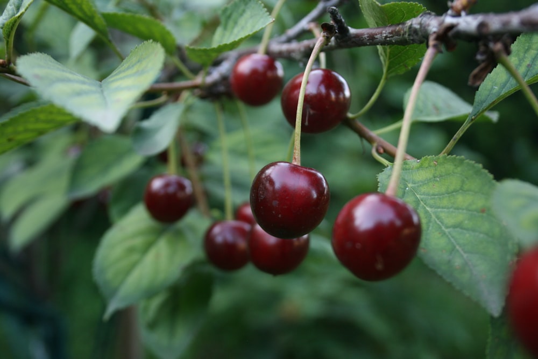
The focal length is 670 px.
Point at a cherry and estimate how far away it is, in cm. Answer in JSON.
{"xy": [376, 235], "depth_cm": 14.7}
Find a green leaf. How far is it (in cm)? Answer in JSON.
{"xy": [458, 225], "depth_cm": 16.8}
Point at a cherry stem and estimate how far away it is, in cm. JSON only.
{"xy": [409, 117], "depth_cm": 15.1}
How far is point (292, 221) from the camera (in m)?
0.165
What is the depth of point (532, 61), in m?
0.186
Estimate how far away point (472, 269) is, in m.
0.159
